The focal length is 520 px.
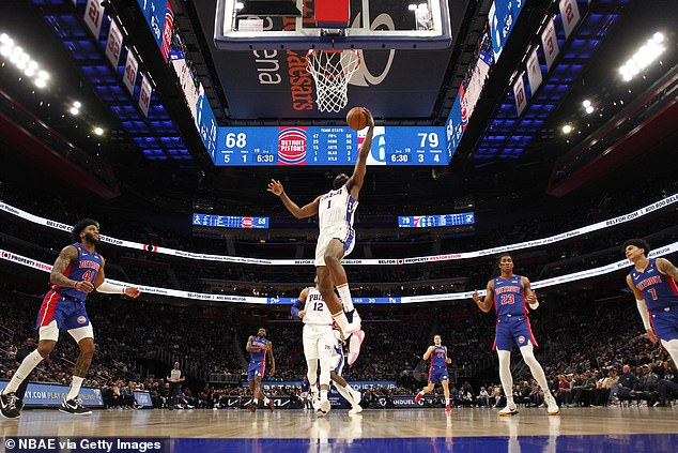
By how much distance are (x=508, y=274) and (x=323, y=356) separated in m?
3.10

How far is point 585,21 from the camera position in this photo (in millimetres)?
14648

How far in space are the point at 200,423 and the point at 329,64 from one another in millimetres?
11006

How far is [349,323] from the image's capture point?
5637 millimetres

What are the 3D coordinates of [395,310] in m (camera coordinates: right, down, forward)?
(4.24, 6.29, 39.44)

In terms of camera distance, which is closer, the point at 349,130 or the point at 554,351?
the point at 349,130

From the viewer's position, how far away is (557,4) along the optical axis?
570 inches

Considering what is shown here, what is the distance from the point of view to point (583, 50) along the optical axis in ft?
53.3

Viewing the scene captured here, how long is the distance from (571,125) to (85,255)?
83.5 feet

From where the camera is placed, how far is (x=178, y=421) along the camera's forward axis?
6320mm

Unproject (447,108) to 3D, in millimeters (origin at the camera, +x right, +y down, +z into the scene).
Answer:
(4871, -5279, 23453)

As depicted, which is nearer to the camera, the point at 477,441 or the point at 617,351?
the point at 477,441

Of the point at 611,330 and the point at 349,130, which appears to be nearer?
the point at 349,130

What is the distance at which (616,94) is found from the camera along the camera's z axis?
2366 cm

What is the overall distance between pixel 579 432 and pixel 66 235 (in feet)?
102

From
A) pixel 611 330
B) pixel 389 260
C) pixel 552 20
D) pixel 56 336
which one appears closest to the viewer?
pixel 56 336

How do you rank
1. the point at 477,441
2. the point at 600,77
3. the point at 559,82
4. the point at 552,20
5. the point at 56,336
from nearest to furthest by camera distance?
the point at 477,441, the point at 56,336, the point at 552,20, the point at 559,82, the point at 600,77

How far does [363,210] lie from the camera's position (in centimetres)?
3828

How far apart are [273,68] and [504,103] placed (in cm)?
879

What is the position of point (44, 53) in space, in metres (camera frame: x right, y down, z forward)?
(-11.50, -6.76, 20.41)

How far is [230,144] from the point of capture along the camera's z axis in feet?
70.3

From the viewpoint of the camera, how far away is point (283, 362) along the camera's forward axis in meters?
34.1

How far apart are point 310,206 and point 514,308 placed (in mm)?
3189
